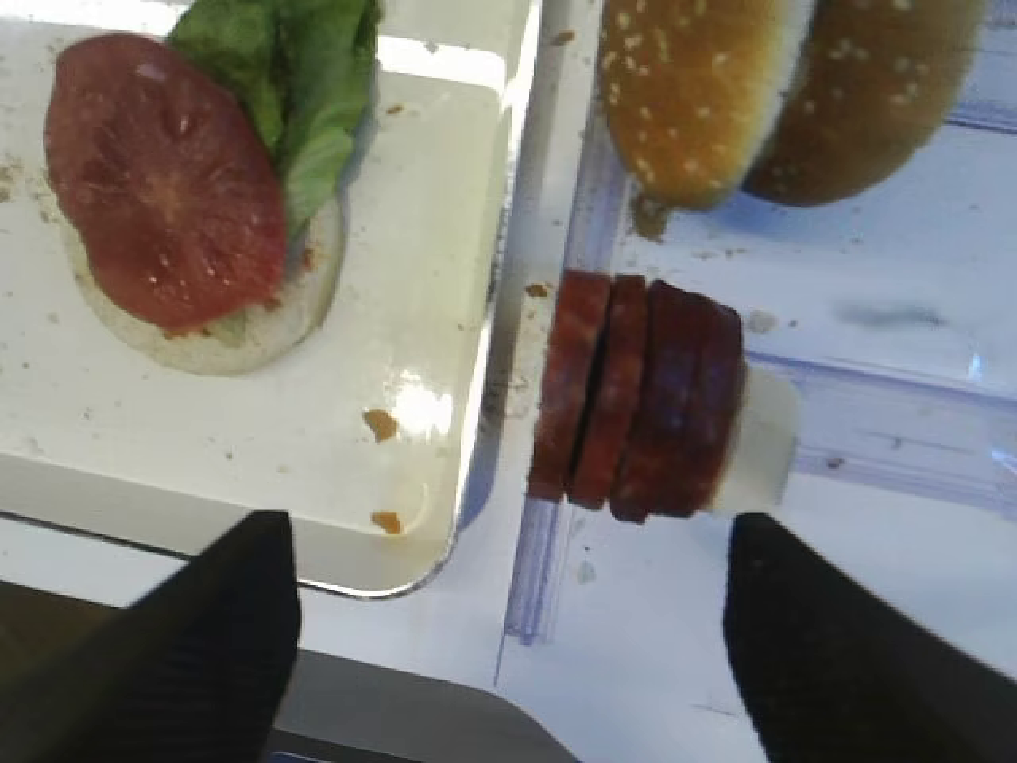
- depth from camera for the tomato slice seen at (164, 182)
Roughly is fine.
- 22 centimetres
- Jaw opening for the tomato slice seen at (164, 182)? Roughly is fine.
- 6 centimetres
